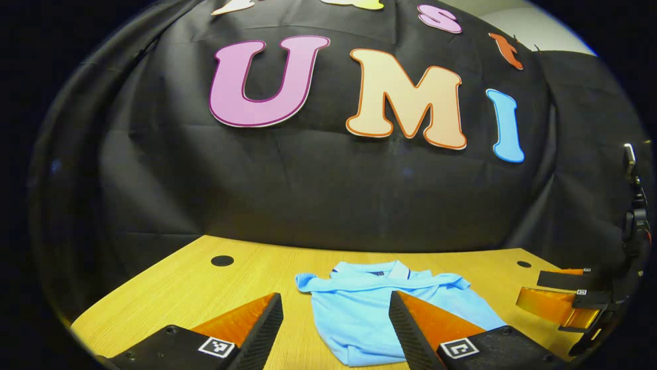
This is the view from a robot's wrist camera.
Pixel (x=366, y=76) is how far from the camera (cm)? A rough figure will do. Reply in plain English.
Pixel (x=366, y=76) lies at roughly 48 cm from the camera.

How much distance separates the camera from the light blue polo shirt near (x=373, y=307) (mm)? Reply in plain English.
The distance from the camera to the light blue polo shirt near (x=373, y=307) is 288 mm.

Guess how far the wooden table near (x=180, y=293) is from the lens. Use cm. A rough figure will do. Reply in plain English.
The distance from the camera to the wooden table near (x=180, y=293) is 25 cm.

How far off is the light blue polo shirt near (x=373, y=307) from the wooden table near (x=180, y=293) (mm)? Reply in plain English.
The wooden table near (x=180, y=293) and the light blue polo shirt near (x=373, y=307) are 332 mm apart.

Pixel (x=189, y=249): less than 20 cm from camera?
no

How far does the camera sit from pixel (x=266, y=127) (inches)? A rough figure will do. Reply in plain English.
The depth of pixel (x=266, y=127) is 19 in.

